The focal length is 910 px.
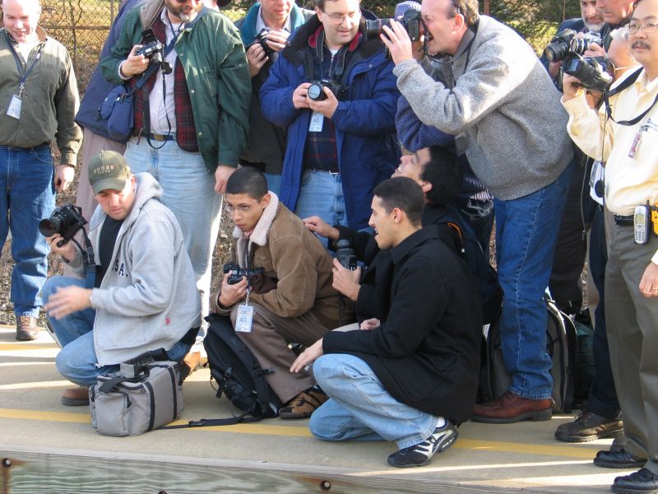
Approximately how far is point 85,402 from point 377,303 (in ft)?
5.67

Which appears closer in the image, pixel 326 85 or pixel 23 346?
pixel 326 85

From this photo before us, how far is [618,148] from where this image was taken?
3.43 metres

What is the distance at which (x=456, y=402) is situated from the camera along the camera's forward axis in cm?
379

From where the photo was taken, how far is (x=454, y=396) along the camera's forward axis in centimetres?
378

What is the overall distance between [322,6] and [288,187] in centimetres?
97

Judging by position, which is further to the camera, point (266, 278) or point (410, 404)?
point (266, 278)

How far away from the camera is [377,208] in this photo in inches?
155

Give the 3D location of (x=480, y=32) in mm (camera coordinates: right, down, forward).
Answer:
(689, -972, 4121)

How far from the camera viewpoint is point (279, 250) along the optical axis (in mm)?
4500

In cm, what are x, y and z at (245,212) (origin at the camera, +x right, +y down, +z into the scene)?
(-42, -17, 452)

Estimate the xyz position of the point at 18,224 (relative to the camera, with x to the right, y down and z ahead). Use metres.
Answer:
(-2.04, -0.15, 5.98)

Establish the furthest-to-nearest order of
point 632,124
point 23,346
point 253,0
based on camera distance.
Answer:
1. point 253,0
2. point 23,346
3. point 632,124

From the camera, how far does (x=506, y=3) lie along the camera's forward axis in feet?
28.0

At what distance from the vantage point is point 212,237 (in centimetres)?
537

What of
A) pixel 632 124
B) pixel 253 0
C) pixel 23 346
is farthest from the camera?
pixel 253 0

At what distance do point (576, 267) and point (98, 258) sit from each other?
2699mm

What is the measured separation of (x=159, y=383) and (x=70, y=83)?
107 inches

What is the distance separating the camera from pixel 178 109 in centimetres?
507

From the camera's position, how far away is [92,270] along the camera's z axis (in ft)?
15.4

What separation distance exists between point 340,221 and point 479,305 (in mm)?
1252

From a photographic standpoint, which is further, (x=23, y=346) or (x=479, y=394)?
(x=23, y=346)

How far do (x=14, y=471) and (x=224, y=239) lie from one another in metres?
4.58
